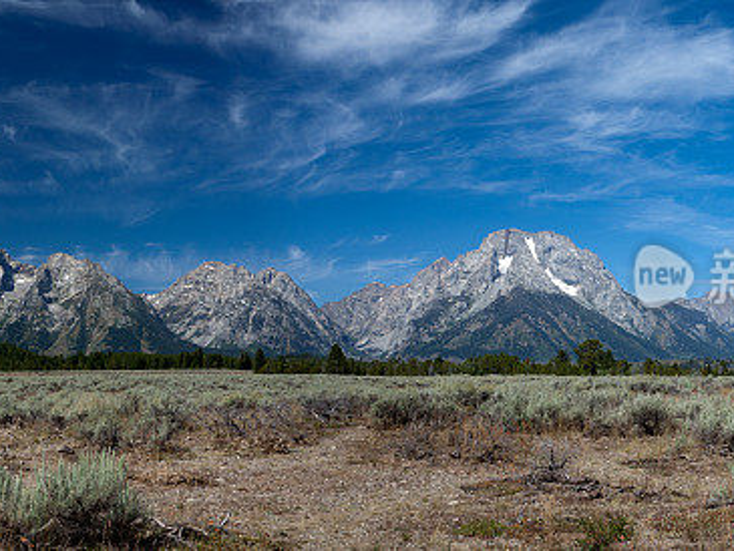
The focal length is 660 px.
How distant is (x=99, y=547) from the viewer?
7.69 m

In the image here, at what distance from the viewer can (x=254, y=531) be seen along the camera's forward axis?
9.47 m

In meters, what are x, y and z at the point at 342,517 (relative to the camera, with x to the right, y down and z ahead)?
(-0.45, 3.87, 10.56)

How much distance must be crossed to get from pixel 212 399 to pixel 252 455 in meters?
9.75

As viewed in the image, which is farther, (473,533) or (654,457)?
(654,457)

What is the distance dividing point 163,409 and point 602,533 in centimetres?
1573

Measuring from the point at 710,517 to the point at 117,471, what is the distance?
8.07 metres

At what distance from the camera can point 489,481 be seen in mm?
12985

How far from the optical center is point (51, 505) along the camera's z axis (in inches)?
294

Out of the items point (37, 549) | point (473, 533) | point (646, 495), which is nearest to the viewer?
point (37, 549)

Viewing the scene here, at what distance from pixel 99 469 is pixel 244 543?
218 cm

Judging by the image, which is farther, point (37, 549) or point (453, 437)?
point (453, 437)

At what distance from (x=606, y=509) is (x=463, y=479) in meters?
3.49

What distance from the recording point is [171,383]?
45.8 m

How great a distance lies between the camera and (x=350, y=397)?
26.9 metres

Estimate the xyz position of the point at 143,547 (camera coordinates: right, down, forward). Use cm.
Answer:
(-288, 349, 811)

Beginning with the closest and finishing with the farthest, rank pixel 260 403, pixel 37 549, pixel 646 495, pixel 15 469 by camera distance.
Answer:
pixel 37 549, pixel 646 495, pixel 15 469, pixel 260 403

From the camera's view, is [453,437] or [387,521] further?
[453,437]

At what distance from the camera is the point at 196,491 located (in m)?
12.3

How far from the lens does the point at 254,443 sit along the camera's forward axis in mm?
18047

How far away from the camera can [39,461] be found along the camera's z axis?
583 inches

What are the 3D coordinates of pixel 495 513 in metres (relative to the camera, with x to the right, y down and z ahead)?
(1.88, 3.65, 10.45)

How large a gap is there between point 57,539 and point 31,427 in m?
15.5
